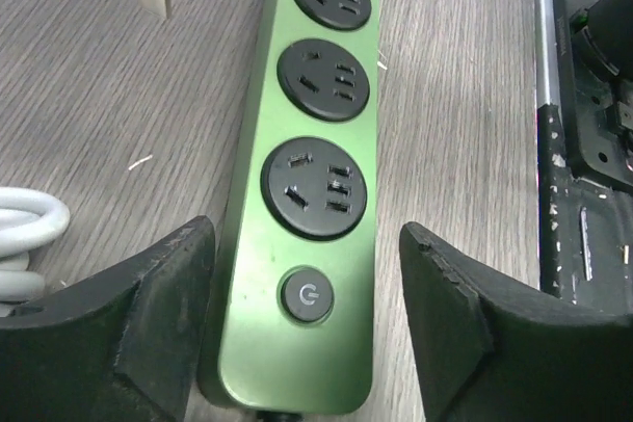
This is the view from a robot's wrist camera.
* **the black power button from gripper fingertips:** 2.4 centimeters.
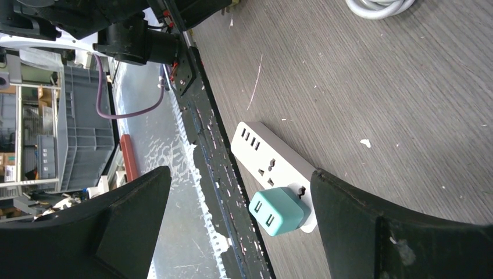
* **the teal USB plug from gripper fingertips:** 9.4 centimeters.
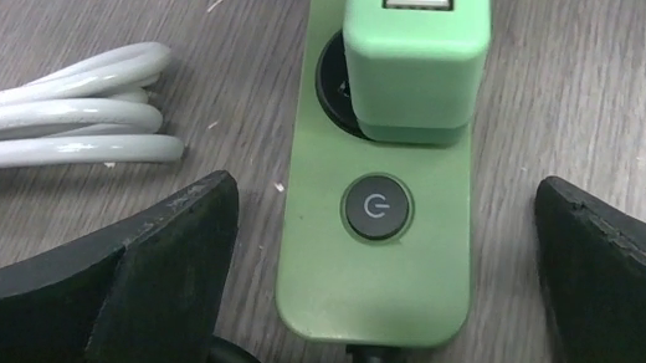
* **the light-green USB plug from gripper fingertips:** 6.6 centimeters.
